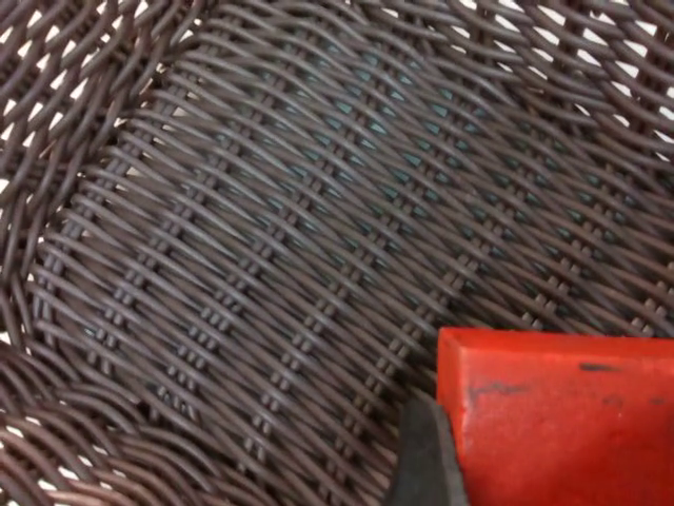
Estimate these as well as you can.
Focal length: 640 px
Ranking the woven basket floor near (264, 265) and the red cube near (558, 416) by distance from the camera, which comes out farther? The farther one is the woven basket floor.
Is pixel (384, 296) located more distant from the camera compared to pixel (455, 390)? yes
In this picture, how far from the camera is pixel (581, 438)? Its depth is about 3.9 inches.
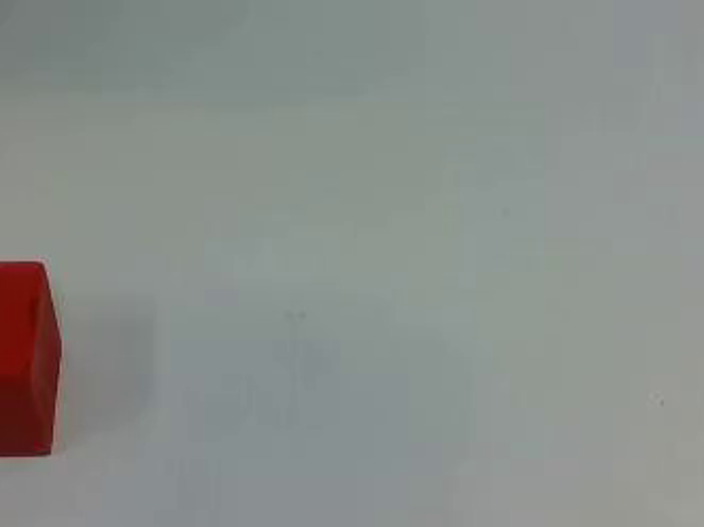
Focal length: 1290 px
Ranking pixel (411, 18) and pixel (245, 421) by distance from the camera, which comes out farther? The farther one is pixel (411, 18).
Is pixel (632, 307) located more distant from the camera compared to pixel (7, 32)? no
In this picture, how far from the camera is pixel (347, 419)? Its depth is about 17.7 inches.
